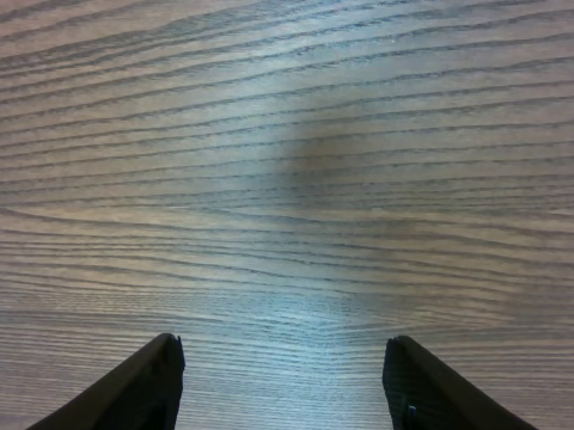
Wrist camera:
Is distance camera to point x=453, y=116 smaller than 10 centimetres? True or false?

False.

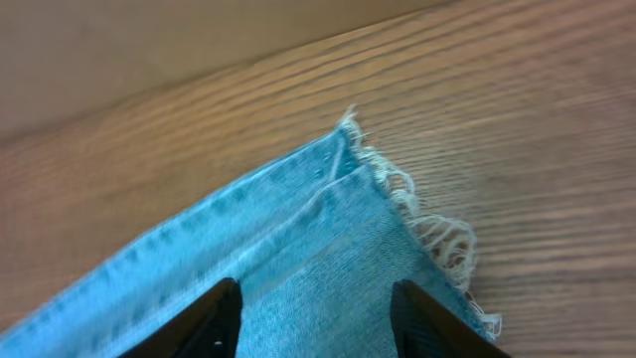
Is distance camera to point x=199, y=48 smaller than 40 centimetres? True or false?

True.

